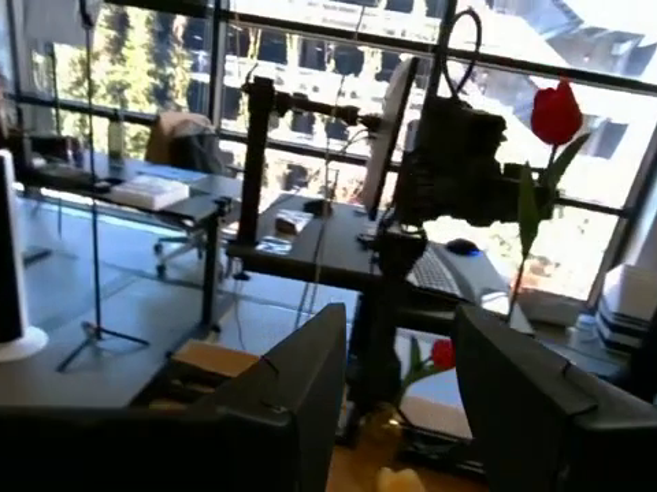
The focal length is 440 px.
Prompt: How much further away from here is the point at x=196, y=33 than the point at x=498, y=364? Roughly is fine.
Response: Something like 3.2 m.

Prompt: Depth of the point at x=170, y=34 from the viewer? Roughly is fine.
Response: Approximately 3.3 m.

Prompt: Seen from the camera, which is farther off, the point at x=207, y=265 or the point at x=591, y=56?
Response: The farther one is the point at x=591, y=56.

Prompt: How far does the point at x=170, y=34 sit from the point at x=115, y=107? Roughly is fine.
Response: Just about 0.7 m.

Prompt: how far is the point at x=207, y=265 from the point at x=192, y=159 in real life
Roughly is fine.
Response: Estimated: 1.1 m.

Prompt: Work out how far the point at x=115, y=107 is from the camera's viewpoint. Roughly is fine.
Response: About 3.6 m.

